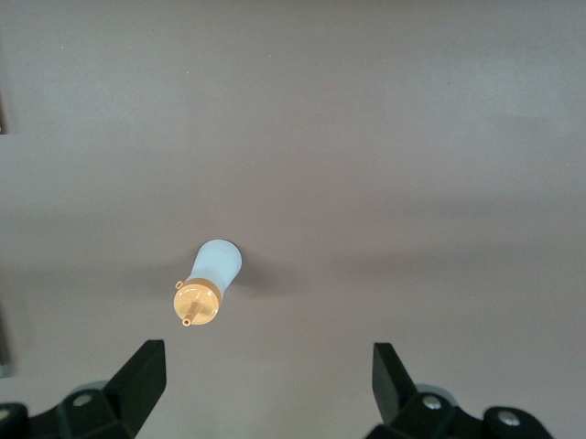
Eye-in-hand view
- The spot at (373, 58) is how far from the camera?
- 503 mm
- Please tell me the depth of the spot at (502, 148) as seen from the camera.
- 535 mm
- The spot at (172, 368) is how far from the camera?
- 613 mm
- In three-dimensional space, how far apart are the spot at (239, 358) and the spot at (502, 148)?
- 545 mm
